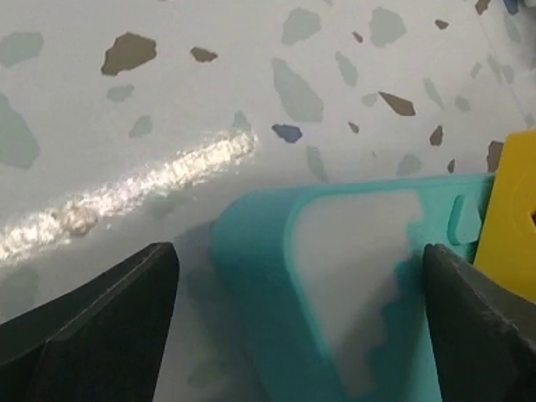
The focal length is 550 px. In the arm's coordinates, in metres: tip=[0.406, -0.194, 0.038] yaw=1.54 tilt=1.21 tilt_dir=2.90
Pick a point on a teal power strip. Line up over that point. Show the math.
Teal power strip: pixel (316, 261)
Going straight down, the gripper lands at: (297, 254)
Offset right in the picture ≈ -0.007 m (measured in the arm's xy plane; from this camera angle, the point appears right of the landing spot)
Offset up in the picture ≈ -0.005 m
Picture right, in the arm's axes = (cos(yaw), sin(yaw)) = (cos(1.54), sin(1.54)) = (0.031, 1.000)
Picture up, in the arm's axes = (-sin(yaw), cos(yaw)) = (-1.000, 0.031)
Move = offset right × picture right + offset up × picture up = -0.007 × (0.031, 1.000) + (-0.005) × (-1.000, 0.031) = (0.005, -0.007) m
Target = tip + move = (0.406, -0.194) + (0.005, -0.007) = (0.411, -0.201) m
Length of the move = √(0.005² + (-0.007)²) = 0.009 m
Lined up before the move (within 0.02 m)? 0.009 < 0.02, so yes
